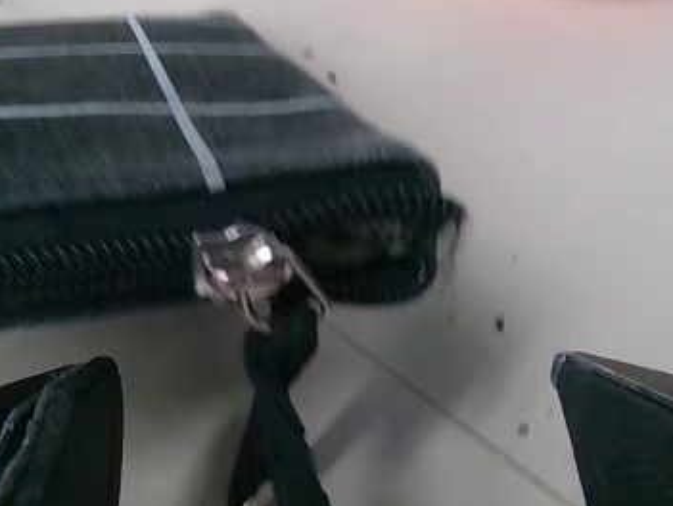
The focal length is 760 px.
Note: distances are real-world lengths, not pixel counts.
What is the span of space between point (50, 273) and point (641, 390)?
6.8 cm

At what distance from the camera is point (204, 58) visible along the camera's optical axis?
0.143 metres

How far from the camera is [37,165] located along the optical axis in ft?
0.319

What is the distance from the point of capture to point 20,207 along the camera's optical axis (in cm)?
8.9

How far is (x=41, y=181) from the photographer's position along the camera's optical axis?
0.094m

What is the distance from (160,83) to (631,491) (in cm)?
9.4

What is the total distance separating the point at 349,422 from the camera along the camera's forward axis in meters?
0.144

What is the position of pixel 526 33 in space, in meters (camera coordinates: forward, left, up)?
(0.232, -0.055, 0.064)

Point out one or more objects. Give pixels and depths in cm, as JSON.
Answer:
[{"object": "metal zipper slider", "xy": [254, 265], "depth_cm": 9.3}]

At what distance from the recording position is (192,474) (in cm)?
12.9

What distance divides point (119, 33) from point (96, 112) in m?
0.041

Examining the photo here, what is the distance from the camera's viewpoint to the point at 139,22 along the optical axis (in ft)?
0.512

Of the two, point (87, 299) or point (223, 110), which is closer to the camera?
point (87, 299)

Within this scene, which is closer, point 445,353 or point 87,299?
point 87,299

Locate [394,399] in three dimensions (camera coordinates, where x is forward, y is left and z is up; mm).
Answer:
(148, -11, -29)

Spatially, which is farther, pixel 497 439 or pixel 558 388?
pixel 497 439

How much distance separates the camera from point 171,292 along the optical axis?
9.3 centimetres

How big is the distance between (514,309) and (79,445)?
11.0 cm
